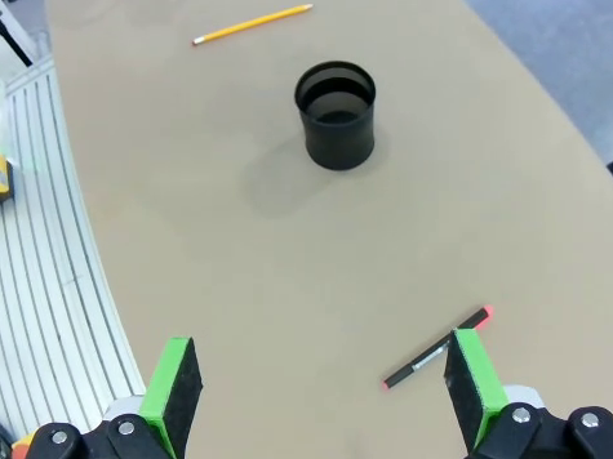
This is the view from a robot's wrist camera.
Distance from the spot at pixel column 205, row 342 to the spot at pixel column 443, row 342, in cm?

24.7

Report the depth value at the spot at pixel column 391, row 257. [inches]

19.4

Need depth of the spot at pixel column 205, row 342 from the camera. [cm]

48.5

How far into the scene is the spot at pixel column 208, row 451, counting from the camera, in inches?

17.5

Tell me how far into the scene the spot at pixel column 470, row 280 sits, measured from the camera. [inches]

18.7

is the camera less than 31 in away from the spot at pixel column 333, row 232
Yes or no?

Yes.

